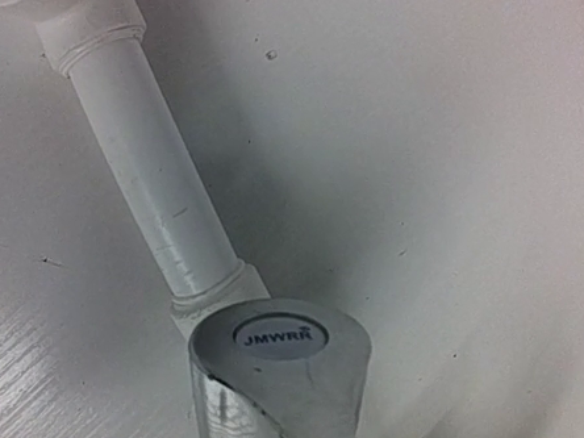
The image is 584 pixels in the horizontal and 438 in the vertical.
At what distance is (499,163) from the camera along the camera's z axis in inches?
9.48

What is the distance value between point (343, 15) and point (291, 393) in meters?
0.17

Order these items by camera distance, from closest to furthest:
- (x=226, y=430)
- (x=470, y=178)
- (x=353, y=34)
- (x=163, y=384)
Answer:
1. (x=226, y=430)
2. (x=163, y=384)
3. (x=353, y=34)
4. (x=470, y=178)

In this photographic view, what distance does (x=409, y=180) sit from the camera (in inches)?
8.26

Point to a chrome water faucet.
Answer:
(280, 340)

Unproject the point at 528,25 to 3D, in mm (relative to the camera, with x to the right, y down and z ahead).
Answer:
(159, -131, 255)

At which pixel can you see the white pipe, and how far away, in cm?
(146,179), 13.4 cm

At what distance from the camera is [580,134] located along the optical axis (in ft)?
0.94

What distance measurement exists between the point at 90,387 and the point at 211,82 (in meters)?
0.12

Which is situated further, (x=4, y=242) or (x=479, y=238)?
(x=479, y=238)

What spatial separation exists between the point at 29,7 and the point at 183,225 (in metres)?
0.08

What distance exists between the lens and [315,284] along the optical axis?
0.19 m

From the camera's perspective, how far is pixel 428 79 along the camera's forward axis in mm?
213

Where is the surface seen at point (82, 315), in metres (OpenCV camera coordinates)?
(-0.076, 0.034, 0.147)

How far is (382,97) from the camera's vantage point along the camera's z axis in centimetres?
20.1

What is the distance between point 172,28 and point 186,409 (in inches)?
5.91

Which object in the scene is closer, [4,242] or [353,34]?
[4,242]

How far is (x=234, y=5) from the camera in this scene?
0.549ft

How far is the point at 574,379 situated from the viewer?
0.31 meters
